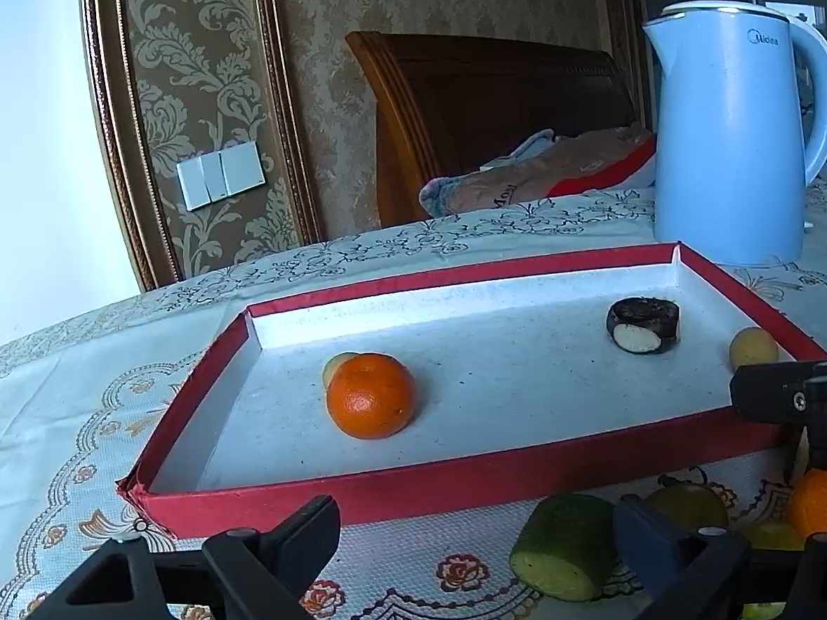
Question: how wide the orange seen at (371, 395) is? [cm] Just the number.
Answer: 4.2

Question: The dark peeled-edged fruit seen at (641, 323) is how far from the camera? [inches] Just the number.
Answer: 10.9

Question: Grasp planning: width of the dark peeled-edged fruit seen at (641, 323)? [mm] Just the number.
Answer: 41

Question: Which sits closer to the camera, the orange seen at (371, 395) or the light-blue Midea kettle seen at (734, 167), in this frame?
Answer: orange

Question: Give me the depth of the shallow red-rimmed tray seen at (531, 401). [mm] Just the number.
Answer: 265

